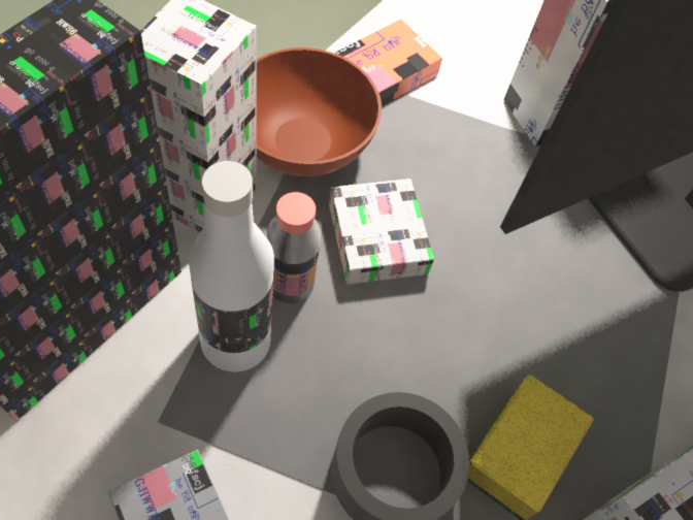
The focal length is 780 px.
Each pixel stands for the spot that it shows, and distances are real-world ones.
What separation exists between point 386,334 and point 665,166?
34.7cm

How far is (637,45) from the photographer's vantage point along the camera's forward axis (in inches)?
18.12

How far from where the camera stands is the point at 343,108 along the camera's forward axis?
782 mm

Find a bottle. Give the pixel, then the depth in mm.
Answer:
(294, 248), 609 mm

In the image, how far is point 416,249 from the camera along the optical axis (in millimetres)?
694

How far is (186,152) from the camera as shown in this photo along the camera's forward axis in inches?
24.12

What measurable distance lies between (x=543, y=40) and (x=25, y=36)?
481 mm

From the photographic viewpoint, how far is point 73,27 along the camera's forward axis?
0.44 metres

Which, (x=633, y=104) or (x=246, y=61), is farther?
(x=246, y=61)

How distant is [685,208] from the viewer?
30.30 inches

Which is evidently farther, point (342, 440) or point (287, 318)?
point (287, 318)

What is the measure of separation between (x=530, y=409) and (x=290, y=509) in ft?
0.67

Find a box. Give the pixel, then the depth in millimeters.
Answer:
(394, 59), 809 millimeters

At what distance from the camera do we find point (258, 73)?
757mm

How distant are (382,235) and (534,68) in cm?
23.2

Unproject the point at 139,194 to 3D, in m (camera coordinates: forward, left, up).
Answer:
(0.551, 0.148, 0.047)

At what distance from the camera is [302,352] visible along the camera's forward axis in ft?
2.17

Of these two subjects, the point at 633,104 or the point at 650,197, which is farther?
the point at 650,197

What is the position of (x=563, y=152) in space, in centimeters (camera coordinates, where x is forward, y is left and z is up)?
(53.5, -14.7, 7.3)
